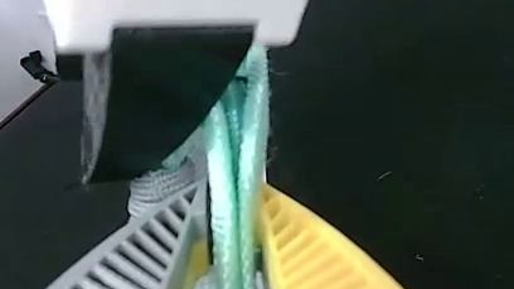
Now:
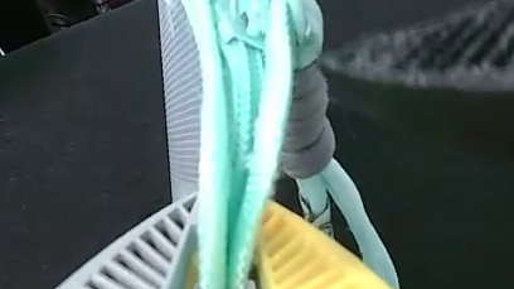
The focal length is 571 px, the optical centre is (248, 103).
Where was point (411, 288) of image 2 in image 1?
hidden
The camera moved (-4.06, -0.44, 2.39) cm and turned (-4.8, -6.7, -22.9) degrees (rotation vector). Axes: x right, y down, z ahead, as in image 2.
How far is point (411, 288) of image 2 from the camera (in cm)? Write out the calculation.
In image 1: hidden, so can't triangulate
Estimated depth ≈ 28.2 cm
